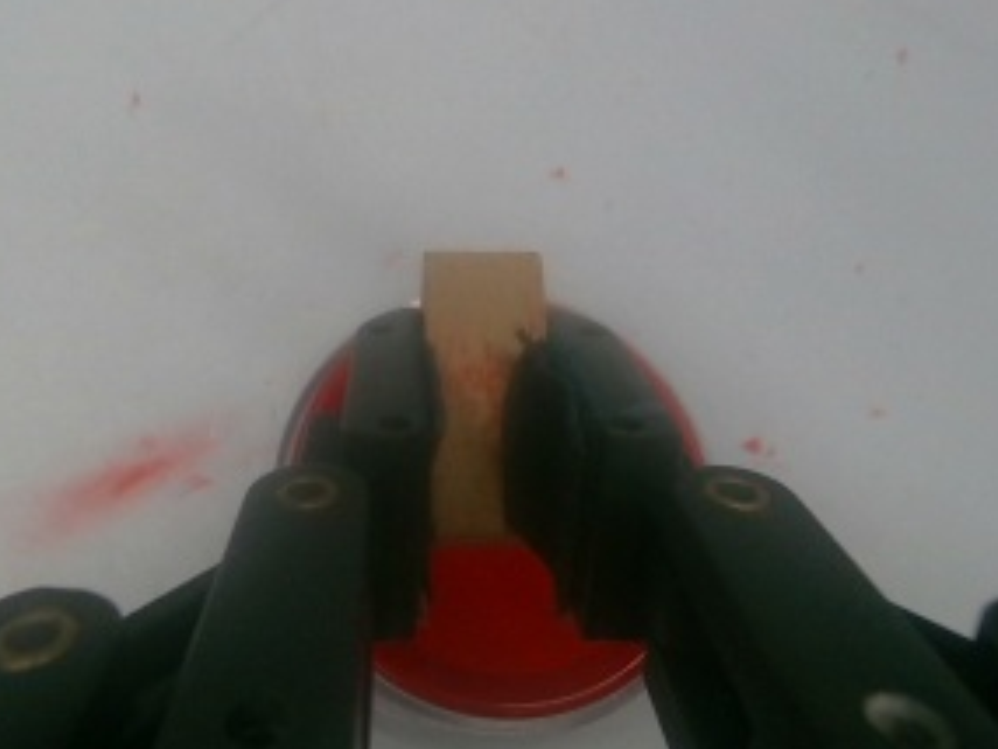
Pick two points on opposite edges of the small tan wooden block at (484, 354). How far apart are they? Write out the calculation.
Actual span: about 4.1 cm
Opposite edges: (484, 253), (484, 540)
Apparent span = 540 - 253 = 287 px
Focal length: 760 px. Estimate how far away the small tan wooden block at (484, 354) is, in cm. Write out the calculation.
Distance from the camera = focal length * actual span / apparent span = 760 * 4.1 / 287 = 10.9 cm
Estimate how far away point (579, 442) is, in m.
0.08
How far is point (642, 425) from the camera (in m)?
0.08
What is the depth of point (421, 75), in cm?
18.8
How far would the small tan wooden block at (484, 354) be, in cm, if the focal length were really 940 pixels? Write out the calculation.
Distance from the camera = focal length * actual span / apparent span = 940 * 4.1 / 287 = 13.4 cm
